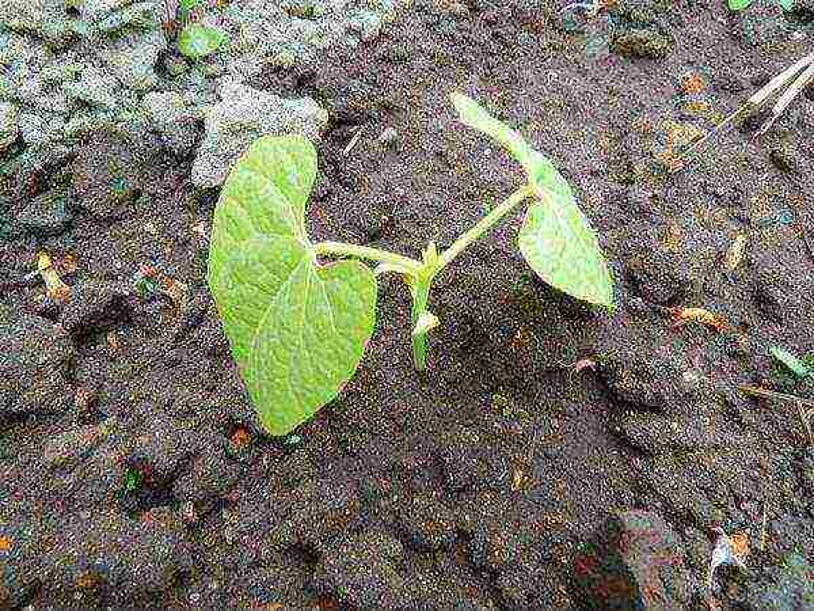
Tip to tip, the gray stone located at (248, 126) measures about 5 centimetres.
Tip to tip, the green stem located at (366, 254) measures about 3 centimetres.
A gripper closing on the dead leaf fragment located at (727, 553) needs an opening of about 1 centimetre.
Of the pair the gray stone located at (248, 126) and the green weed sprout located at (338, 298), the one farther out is the gray stone.
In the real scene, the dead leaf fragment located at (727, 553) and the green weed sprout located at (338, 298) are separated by 14 centimetres, point to point.
